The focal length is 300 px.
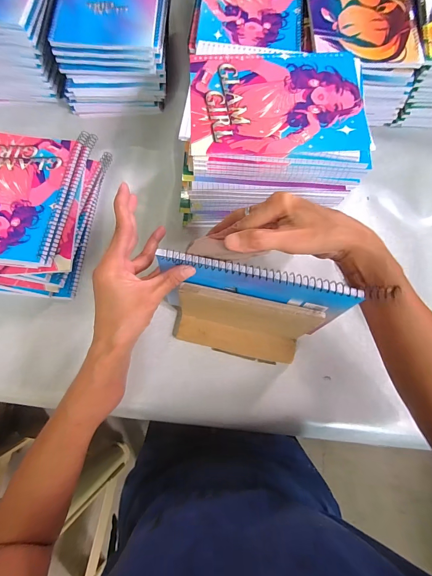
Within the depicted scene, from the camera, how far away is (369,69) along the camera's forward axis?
17.72 inches

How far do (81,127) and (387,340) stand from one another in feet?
1.849

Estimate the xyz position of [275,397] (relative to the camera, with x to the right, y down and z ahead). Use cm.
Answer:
(7.6, 14.5, 40.2)

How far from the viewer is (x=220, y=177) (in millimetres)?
359

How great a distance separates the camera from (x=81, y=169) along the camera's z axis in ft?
1.424

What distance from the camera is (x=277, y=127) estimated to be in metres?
0.345

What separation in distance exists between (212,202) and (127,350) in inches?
8.82

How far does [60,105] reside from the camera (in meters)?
0.537

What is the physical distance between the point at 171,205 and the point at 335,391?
0.362 m

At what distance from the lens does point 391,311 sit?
0.291 meters

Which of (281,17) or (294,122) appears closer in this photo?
(294,122)

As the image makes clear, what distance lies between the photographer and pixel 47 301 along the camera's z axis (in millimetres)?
417

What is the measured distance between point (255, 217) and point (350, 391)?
0.277 meters

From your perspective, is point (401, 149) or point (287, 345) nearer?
point (287, 345)

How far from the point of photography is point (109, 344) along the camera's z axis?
26.9 cm

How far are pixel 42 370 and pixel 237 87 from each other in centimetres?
43.8

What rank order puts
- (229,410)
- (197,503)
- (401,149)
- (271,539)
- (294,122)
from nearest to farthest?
(271,539)
(197,503)
(294,122)
(229,410)
(401,149)

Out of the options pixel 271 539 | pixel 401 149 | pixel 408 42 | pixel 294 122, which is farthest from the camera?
pixel 401 149

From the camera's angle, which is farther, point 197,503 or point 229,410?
point 229,410

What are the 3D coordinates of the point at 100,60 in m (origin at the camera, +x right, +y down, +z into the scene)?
(-0.175, -0.339, 0.448)

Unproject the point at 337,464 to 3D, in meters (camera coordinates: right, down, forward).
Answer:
(0.424, 0.629, 1.093)

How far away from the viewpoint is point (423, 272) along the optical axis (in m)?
0.467

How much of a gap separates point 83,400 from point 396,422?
38.6 cm
